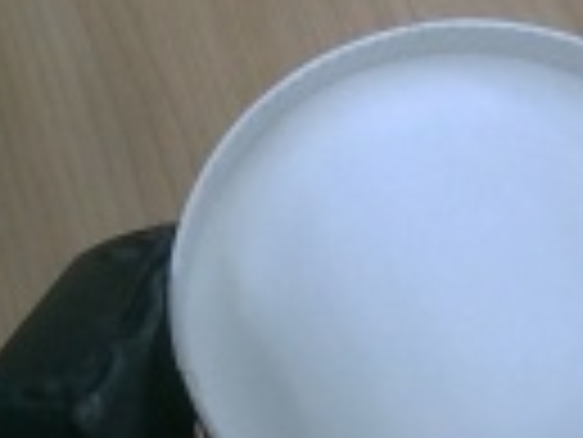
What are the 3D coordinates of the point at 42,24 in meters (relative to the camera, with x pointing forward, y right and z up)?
(0.350, -0.084, 0.067)

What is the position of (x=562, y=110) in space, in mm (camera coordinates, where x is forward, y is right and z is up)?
(94, 26, 11)

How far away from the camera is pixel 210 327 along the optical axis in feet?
0.287

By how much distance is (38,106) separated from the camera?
0.335 meters

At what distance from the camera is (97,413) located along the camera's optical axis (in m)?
0.071

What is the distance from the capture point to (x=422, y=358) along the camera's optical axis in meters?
0.084

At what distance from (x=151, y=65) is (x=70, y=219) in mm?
60

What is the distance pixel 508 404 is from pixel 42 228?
253mm

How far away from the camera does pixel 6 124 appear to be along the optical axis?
13.13 inches

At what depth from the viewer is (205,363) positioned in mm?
86

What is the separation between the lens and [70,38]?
0.346 metres

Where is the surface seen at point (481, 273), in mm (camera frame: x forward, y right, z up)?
(87, 17, -5)

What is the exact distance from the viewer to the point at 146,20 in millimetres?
346

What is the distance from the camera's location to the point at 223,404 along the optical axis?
0.084 m

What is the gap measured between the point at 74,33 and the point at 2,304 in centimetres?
9.9

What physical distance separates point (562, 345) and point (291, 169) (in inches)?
1.18
